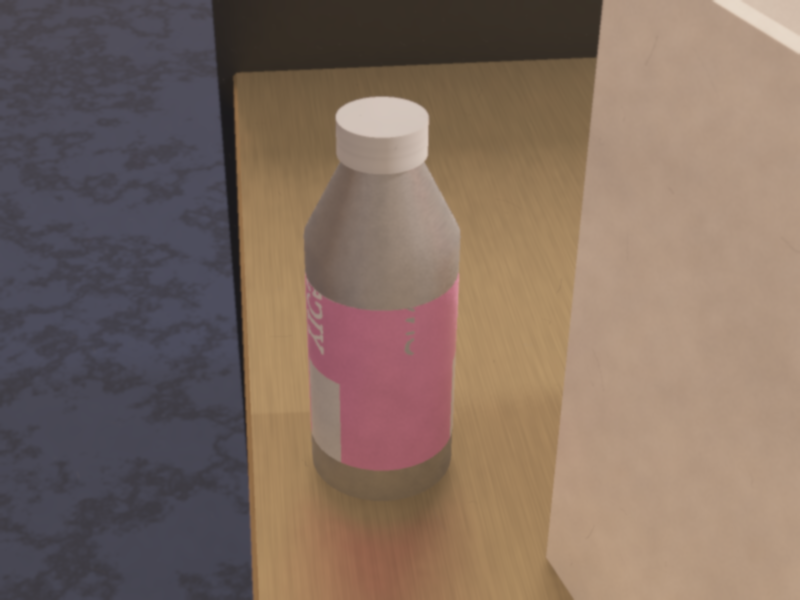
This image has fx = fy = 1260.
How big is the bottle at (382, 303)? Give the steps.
Real span ≈ 14.9 cm
Opposite edges: (382, 97), (382, 500)
Apparent span = 500 − 97 = 403 px
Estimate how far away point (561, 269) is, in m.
0.600
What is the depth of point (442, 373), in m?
0.447
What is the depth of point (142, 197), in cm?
195.6
